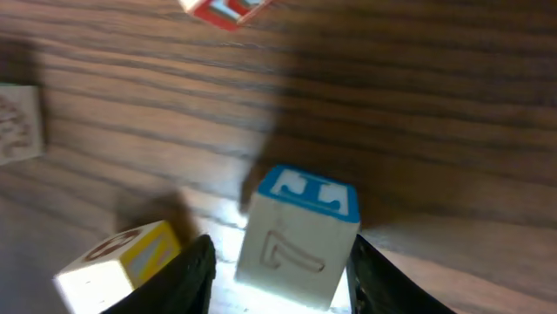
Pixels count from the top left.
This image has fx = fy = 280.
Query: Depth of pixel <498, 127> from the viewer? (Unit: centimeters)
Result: 8.7 cm.
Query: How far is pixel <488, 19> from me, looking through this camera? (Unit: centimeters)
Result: 8.2 cm.
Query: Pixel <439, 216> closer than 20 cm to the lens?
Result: Yes.
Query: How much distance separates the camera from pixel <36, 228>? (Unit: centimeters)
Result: 14.0 cm.
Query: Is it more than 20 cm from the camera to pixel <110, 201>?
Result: No.
